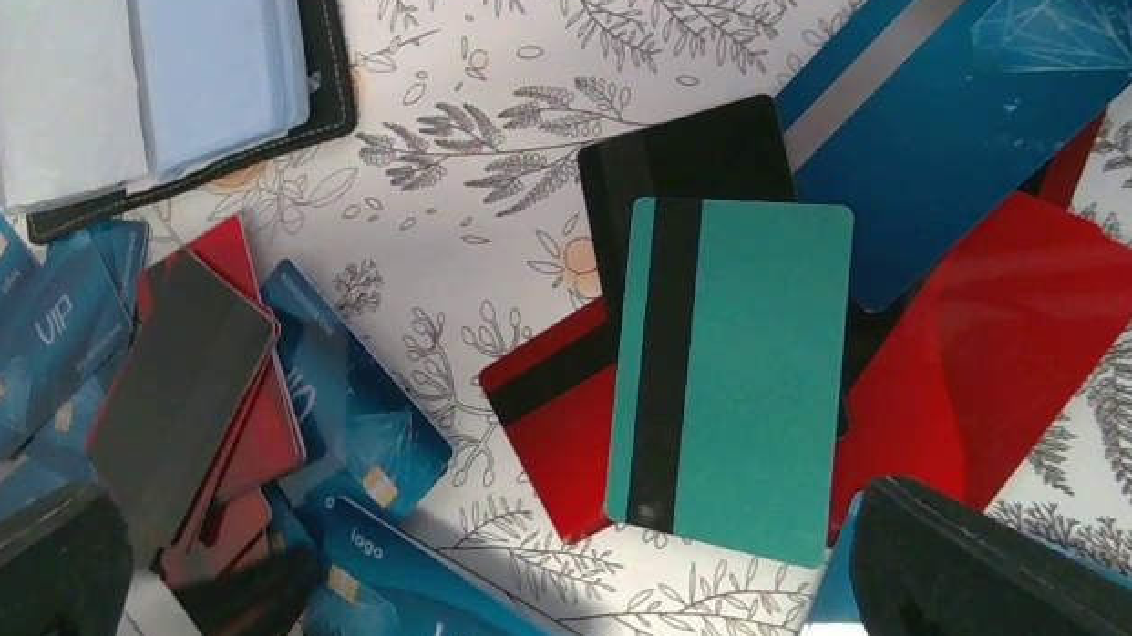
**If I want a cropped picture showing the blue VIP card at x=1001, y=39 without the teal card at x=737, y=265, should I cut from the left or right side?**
Left

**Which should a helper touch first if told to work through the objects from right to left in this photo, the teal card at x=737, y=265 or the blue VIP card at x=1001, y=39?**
The blue VIP card

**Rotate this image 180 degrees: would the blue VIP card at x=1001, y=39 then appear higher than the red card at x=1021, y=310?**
No

